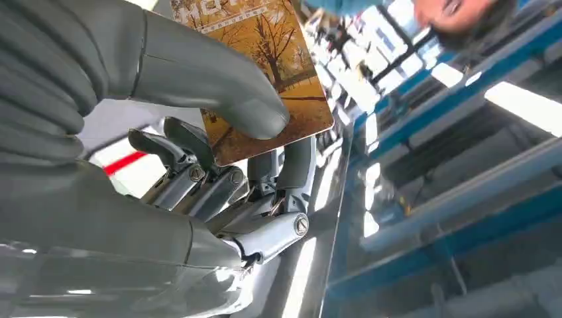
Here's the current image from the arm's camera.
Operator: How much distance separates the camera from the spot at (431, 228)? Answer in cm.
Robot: ~234.3 cm
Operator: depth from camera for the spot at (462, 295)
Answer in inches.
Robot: ~73.8 in
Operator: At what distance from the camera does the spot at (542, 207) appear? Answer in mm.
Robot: ~1881 mm
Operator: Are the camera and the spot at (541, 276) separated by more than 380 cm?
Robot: Nope
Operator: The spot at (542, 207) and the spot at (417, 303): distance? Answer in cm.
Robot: ~105.5 cm
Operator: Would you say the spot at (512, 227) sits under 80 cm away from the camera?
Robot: Nope
